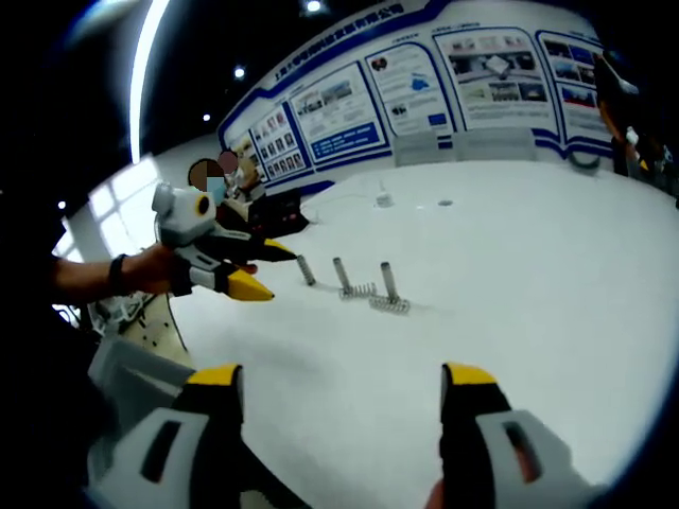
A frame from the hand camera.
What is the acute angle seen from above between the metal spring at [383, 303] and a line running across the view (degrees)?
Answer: 39 deg
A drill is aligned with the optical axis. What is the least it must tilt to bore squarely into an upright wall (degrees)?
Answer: 26 deg
